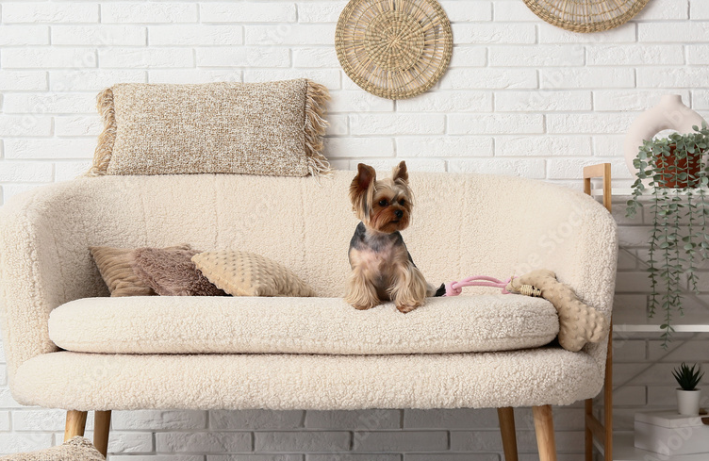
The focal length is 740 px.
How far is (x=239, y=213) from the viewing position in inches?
94.3

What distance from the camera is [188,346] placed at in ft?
5.66

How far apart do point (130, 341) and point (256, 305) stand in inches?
12.2

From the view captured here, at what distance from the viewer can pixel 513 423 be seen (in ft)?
7.60

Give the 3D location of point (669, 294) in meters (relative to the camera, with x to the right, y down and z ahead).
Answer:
(1.02, 0.21, 2.45)

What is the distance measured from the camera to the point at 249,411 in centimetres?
250

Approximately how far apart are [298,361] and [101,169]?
1.15m

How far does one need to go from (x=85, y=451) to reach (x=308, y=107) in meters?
1.44

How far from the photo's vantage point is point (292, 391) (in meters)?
1.72

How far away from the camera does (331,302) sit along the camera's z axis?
179 cm

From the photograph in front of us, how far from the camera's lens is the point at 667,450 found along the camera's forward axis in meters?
2.21

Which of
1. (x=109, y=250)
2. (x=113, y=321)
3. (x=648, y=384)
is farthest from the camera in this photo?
(x=648, y=384)

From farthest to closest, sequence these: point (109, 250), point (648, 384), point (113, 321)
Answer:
point (648, 384) > point (109, 250) > point (113, 321)

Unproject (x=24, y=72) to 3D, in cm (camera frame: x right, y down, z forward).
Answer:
(-116, -56, 255)

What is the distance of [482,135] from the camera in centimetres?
264

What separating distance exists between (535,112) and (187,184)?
1.24 meters

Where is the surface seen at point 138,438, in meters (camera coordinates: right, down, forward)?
(-0.74, 0.72, 2.50)

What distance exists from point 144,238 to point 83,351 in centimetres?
63

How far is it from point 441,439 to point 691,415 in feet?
2.54

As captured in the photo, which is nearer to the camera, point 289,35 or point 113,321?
point 113,321

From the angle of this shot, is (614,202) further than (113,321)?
Yes

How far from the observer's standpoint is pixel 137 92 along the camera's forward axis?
246cm
